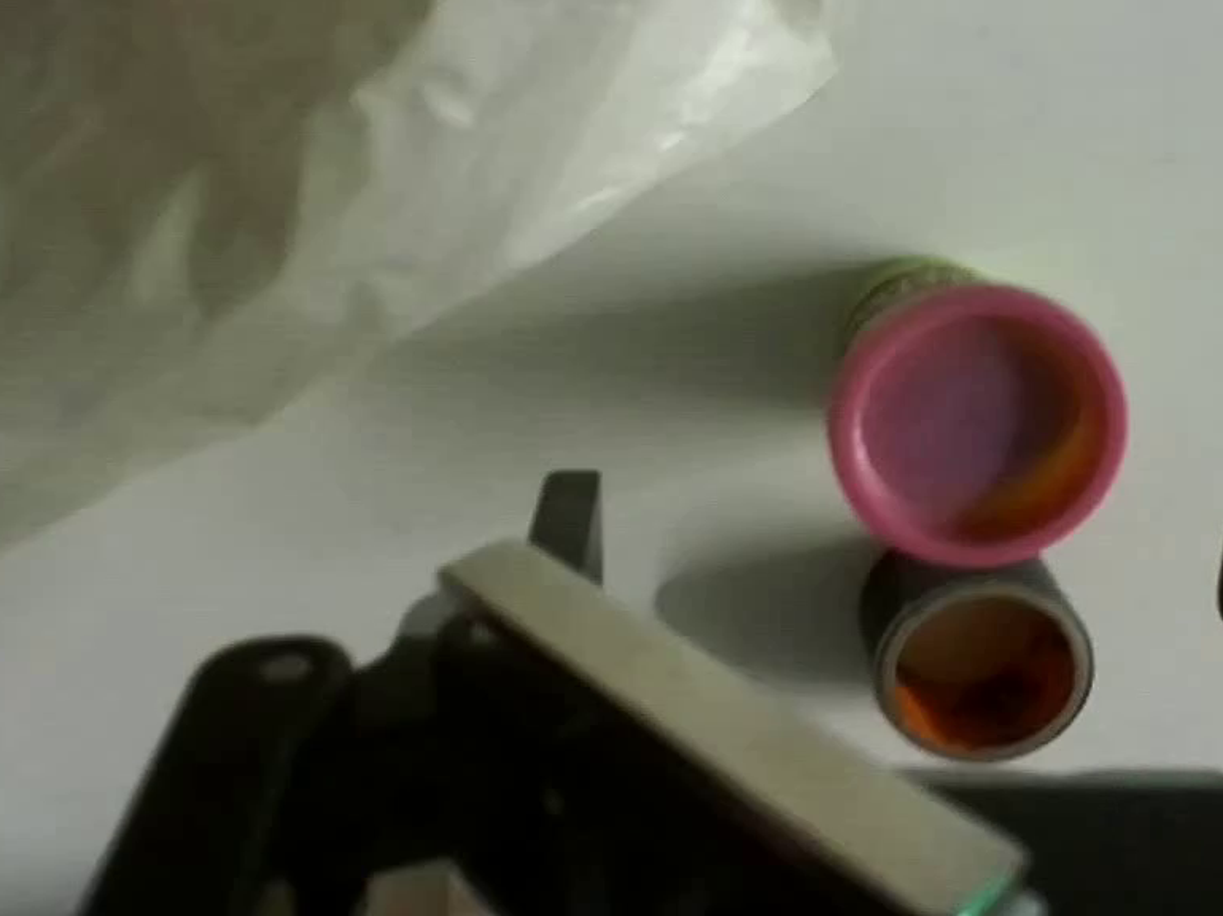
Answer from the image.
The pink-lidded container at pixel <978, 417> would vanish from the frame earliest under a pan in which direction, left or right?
left

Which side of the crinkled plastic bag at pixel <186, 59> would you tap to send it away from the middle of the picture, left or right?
right

